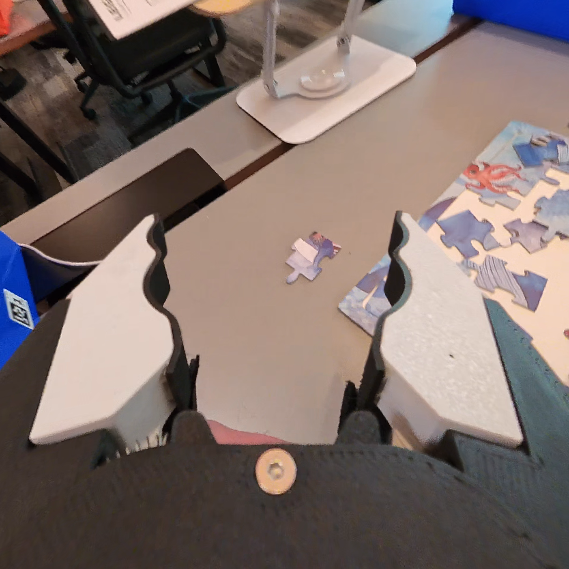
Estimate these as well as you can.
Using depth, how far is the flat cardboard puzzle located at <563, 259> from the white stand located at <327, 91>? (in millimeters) About 334 mm.
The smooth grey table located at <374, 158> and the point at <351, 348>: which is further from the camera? The smooth grey table located at <374, 158>.
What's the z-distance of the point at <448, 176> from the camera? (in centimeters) About 33.6 cm.
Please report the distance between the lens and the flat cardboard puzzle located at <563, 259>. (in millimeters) About 281 mm.
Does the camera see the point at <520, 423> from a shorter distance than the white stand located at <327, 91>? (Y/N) Y.
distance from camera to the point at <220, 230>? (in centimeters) About 35.7 cm.
